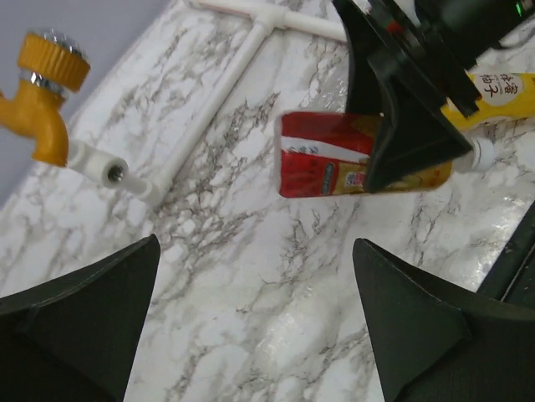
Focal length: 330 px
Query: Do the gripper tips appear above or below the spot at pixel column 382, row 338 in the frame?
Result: The gripper tips appear above the spot at pixel column 382, row 338 in the frame.
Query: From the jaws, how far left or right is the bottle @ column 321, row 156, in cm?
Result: 4.5 centimeters to the right or so.
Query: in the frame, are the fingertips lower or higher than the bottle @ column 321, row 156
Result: In the frame, the fingertips appear lower than the bottle @ column 321, row 156.
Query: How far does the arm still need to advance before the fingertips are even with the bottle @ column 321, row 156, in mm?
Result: Looks like 103 millimeters.
